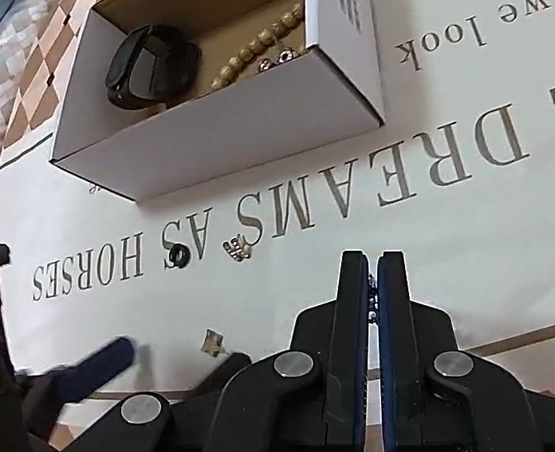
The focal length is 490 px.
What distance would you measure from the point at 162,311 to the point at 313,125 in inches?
5.52

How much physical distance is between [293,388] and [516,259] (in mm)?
136

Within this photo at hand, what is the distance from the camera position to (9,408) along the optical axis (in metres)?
0.12

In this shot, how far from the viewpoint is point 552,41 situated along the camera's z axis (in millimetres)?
189

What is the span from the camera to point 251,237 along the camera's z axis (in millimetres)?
257

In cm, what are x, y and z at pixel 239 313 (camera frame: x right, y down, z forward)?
(-2.0, 4.5, 25.0)

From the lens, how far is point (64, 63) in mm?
450

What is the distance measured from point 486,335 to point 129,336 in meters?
0.21

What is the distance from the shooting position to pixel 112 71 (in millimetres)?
281

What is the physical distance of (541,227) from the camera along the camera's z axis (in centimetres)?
17.6

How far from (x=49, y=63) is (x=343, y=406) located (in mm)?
513

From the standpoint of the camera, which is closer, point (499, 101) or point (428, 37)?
point (499, 101)

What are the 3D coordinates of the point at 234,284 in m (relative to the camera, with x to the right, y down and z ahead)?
(-0.023, 0.031, 0.256)

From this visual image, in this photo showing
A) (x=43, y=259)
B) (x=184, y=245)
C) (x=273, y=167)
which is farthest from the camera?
(x=43, y=259)

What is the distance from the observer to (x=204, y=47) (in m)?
0.32

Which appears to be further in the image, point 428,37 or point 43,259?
point 43,259

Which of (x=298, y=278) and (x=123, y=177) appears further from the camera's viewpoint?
(x=123, y=177)

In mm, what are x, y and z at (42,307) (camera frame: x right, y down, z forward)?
(-188, 70, 357)

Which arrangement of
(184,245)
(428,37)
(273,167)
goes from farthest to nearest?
(184,245) → (273,167) → (428,37)

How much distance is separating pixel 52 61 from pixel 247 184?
341 millimetres

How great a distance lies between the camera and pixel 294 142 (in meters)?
0.24

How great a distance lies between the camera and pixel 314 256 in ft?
0.77

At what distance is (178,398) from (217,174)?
12.7 centimetres
